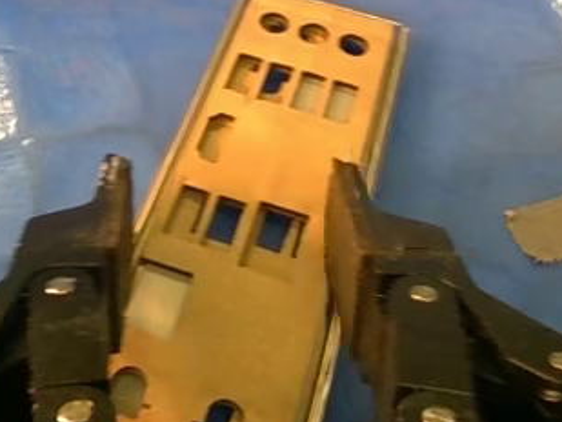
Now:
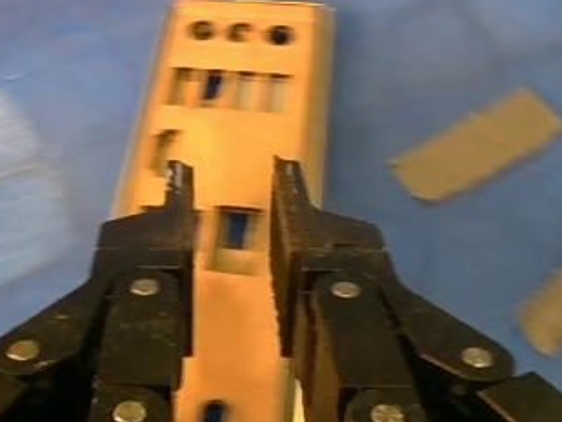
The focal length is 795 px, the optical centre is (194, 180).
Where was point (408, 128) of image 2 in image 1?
[524, 182]
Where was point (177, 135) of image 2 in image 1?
moved
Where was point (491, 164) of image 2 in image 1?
out of view
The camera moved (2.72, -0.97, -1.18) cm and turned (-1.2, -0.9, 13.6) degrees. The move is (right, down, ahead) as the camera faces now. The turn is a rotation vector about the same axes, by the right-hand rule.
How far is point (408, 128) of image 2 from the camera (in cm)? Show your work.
Same point in image 1: (524, 182)
Lens distortion: small
Corrected for the turn = (524, 182) rotated by (1.2, 0.9, -13.6) degrees = (528, 86)
Parallax in x = 528 - 408 = 120 px
Pixels from centre = 528 - 194 = 334 px
Depth = (focal length * move right - pixels from centre * move ahead) / parallax = (795 * 2.72 - 334 * (-1.18)) / 120 = (2162.4 - (-394.12)) / 120 = 2556.52 / 120 = 21.3 cm
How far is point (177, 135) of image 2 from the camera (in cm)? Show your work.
Same point in image 1: it moved, so can't triangulate
Depth ~ 20.3 cm
